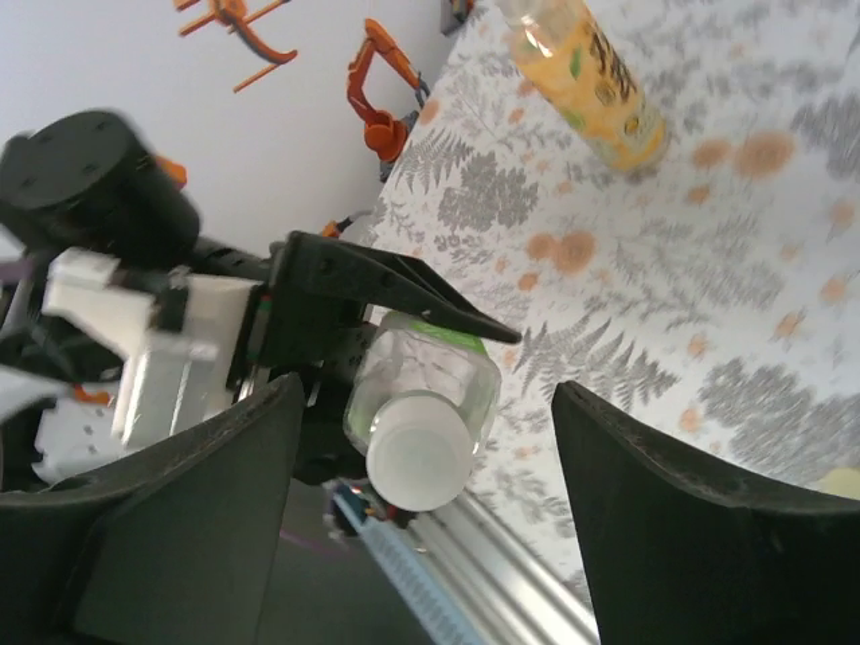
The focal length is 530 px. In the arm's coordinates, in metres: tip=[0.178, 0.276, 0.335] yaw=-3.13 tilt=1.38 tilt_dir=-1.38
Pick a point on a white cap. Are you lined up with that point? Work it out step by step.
White cap: pixel (422, 446)
Where the gripper would land if it went straight down: (740, 498)
Gap right in the picture ≈ -0.011 m
Gap up in the picture ≈ -0.013 m (as if seen from straight overhead; perspective puts the point's pixel above the landing spot)
Picture right, in the arm's axes = (cos(yaw), sin(yaw)) = (cos(-3.13), sin(-3.13)) = (-1.000, -0.012)
Picture up, in the arm's axes = (-sin(yaw), cos(yaw)) = (0.012, -1.000)
Move = gap right × picture right + gap up × picture up = -0.011 × (-1.000, -0.012) + (-0.013) × (0.012, -1.000) = (0.011, 0.013) m
Target = tip + move = (0.178, 0.276) + (0.011, 0.013) = (0.189, 0.289) m
Length of the move = √(0.011² + 0.013²) = 0.017 m
Lined up (within 0.02 m)? 0.017 < 0.02, so yes
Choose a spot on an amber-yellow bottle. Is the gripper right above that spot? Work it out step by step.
Amber-yellow bottle: pixel (562, 53)
Where the gripper would land if it went straight down: (740, 498)
Gap right in the picture ≈ -0.007 m
Gap up in the picture ≈ 0.285 m
Picture right, in the arm's axes = (cos(yaw), sin(yaw)) = (cos(-3.13), sin(-3.13)) = (-1.000, -0.012)
Picture up, in the arm's axes = (-sin(yaw), cos(yaw)) = (0.012, -1.000)
Move = gap right × picture right + gap up × picture up = -0.007 × (-1.000, -0.012) + 0.285 × (0.012, -1.000) = (0.010, -0.285) m
Target = tip + move = (0.178, 0.276) + (0.010, -0.285) = (0.188, -0.009) m
Length of the move = √(0.010² + (-0.285)²) = 0.285 m
Lined up (within 0.02 m)? 0.285 ≥ 0.02, so no
